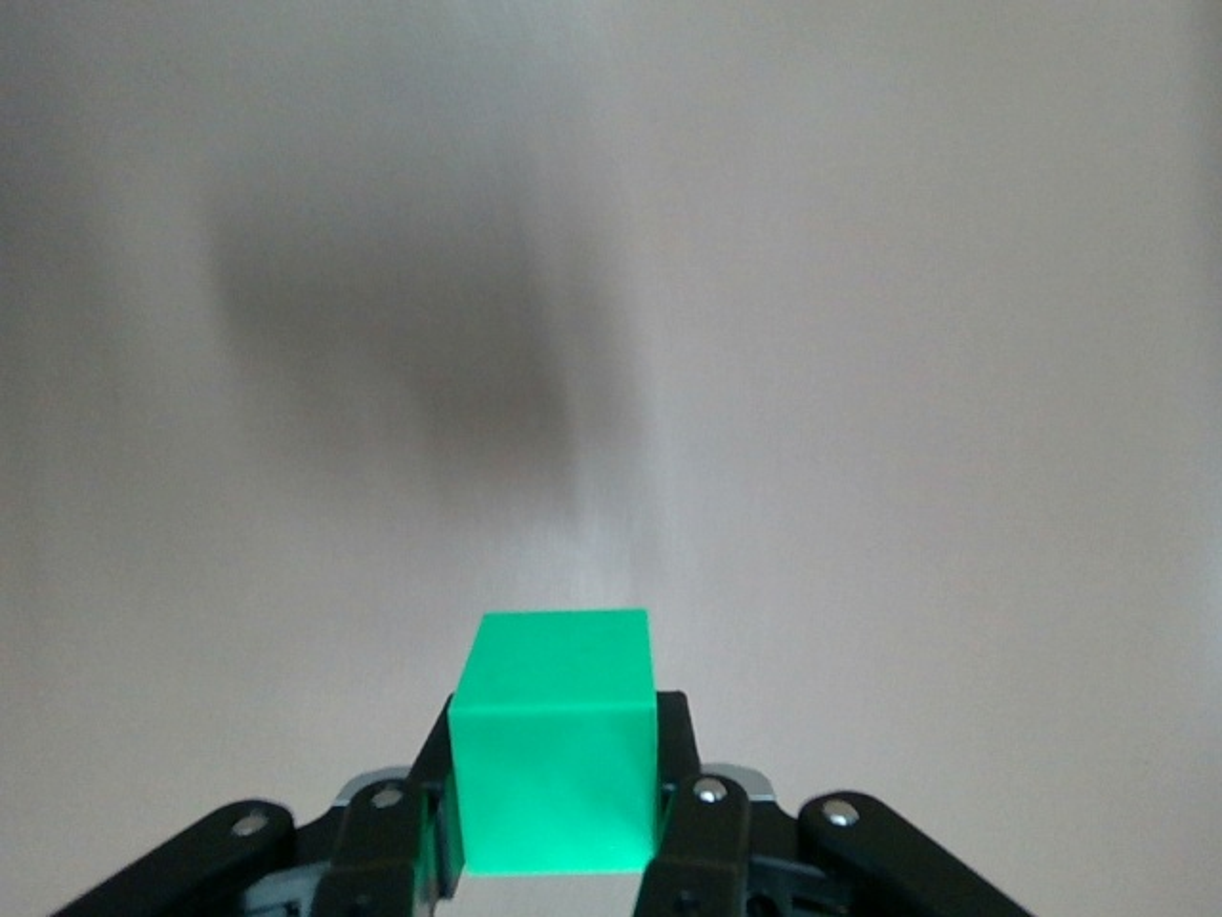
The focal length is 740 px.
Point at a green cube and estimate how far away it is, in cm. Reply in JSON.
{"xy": [558, 738], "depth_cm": 12.5}
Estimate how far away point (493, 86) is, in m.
0.259
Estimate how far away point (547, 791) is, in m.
0.126
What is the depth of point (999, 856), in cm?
30.9
